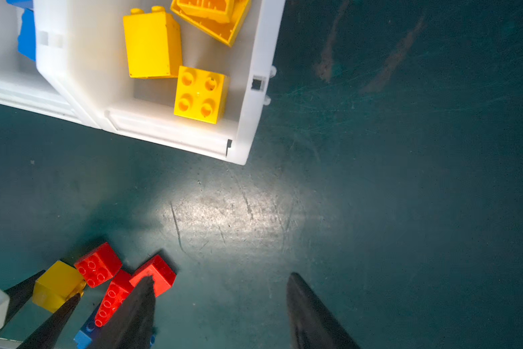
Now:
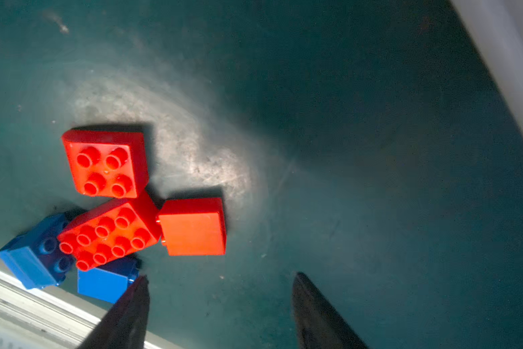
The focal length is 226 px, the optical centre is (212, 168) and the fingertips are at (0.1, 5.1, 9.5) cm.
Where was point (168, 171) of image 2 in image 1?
[129, 254]
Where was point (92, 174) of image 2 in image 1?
[89, 275]
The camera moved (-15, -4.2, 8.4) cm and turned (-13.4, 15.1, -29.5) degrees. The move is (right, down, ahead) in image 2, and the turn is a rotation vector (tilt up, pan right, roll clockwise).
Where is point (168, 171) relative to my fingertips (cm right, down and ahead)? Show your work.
In image 1: (129, 254)
Lens distortion: small
Corrected for the turn = (129, 254) rotated by (13.4, -15.1, 29.5) degrees = (36, 135)
Disparity in x = 36 - 168 = -132 px
Pixels from centre = 36 - 212 = -176 px
Depth = (focal length · move right - pixels from centre · move ahead) / disparity = (226 · (-15) - (-176) · 8.4) / (-132) = (-3390 - (-1478.4)) / (-132) = -1911.6 / (-132) = 14.5 cm
Right of the camera = (x - centre x) · depth / focal length = (168 - 212) · 14.5 / 226 = -2.8 cm
Down from the camera = (y - centre y) · depth / focal length = (171 - 168) · 14.5 / 226 = 0.2 cm
From the fingertips = (right, down, depth) - fingertips = (-2.8, 0.2, 14.5) - (0.1, 5.1, 9.5) = (-2.9, -4.9, 5.0) cm
Between the fingers? no
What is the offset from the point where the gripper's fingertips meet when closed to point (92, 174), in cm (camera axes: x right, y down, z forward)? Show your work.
In image 1: (89, 275)
Lens distortion: small
Corrected for the turn = (89, 275) rotated by (13.4, -15.1, 29.5) degrees = (-25, 133)
Disparity in x = -25 - 92 = -117 px
Pixels from centre = -25 - 212 = -237 px
Depth = (focal length · move right - pixels from centre · move ahead) / disparity = (226 · (-15) - (-237) · 8.4) / (-117) = (-3390 - (-1990.8)) / (-117) = -1399.2 / (-117) = 12.0 cm
Right of the camera = (x - centre x) · depth / focal length = (92 - 212) · 12.0 / 226 = -6.4 cm
Down from the camera = (y - centre y) · depth / focal length = (174 - 168) · 12.0 / 226 = 0.3 cm
From the fingertips = (right, down, depth) - fingertips = (-6.4, 0.3, 12.0) - (0.1, 5.1, 9.5) = (-6.5, -4.8, 2.5) cm
Between the fingers? no
